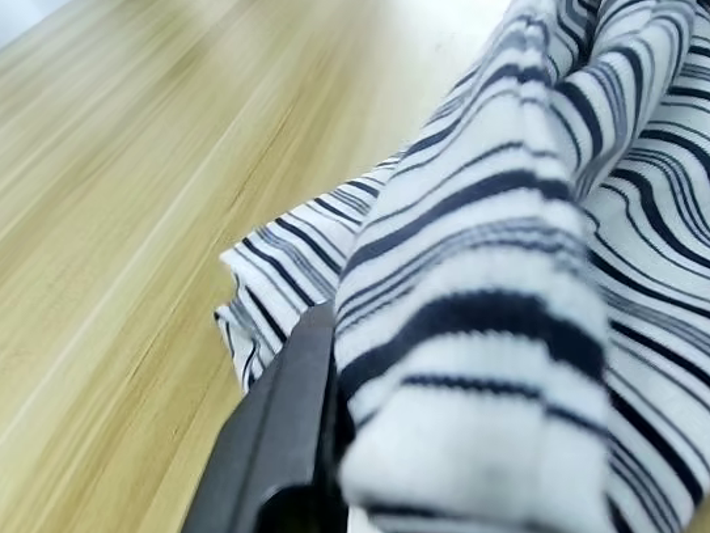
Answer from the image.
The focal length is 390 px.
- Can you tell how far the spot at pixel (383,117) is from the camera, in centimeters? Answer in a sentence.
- The camera is separated from the spot at pixel (383,117) by 24.7 cm.
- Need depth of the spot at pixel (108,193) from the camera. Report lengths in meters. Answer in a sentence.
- Measured from the camera, the spot at pixel (108,193) is 0.291 m away.
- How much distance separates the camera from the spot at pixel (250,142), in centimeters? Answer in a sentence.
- The depth of the spot at pixel (250,142) is 27.7 cm.
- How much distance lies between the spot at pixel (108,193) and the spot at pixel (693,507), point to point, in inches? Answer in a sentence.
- The actual distance between the spot at pixel (108,193) and the spot at pixel (693,507) is close to 13.4 in.
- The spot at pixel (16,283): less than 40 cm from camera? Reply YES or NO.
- YES
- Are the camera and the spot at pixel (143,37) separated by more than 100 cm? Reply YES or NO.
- NO
